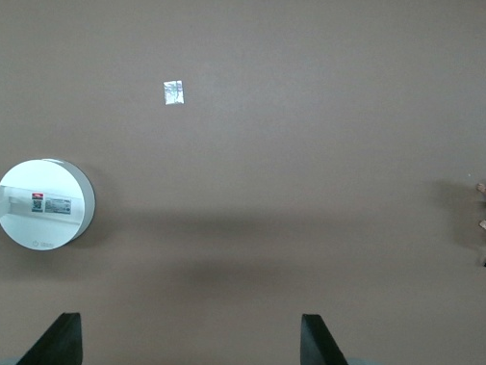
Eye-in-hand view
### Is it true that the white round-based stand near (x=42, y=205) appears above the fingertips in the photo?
yes

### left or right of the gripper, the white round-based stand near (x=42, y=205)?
left

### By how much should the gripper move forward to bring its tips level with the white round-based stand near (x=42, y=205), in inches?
12.3

